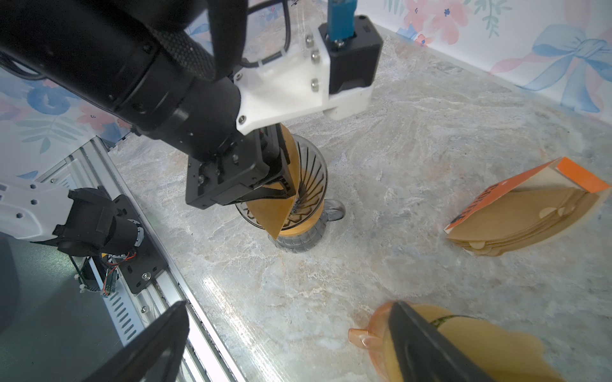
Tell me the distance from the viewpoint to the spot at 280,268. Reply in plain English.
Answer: The camera sees the spot at 280,268 at a depth of 37.0 centimetres.
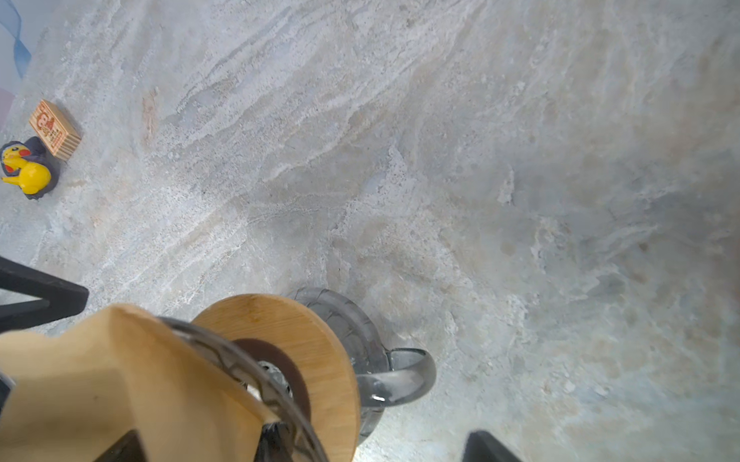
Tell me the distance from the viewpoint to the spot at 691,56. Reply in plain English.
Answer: The camera sees the spot at 691,56 at a depth of 24.7 centimetres.
